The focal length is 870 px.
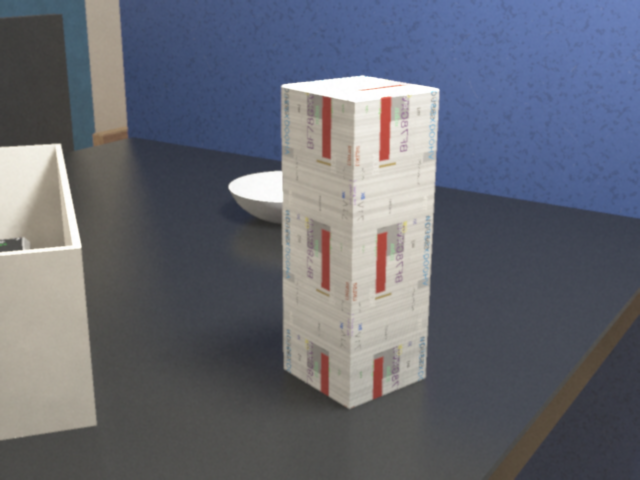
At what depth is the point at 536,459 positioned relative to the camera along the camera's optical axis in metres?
1.14

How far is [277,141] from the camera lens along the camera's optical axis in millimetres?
1238

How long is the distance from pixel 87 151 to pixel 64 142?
0.21 meters

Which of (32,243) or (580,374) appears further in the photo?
(32,243)

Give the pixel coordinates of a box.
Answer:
(357, 233)

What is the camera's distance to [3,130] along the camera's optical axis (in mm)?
1376

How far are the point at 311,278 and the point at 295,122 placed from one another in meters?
0.10

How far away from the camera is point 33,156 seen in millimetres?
776

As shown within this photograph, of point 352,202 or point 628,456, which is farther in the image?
point 628,456

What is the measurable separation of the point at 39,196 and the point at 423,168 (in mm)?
396

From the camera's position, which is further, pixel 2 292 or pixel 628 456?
pixel 628 456

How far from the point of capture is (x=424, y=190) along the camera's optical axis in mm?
564

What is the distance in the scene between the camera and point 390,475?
501 mm

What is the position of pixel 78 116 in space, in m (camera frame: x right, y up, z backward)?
(-1.072, 0.548, -3.843)

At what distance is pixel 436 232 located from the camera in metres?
0.93

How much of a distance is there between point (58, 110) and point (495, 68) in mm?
780

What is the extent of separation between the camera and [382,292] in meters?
0.56

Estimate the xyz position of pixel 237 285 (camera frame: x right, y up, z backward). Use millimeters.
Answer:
(-75, -41, -783)
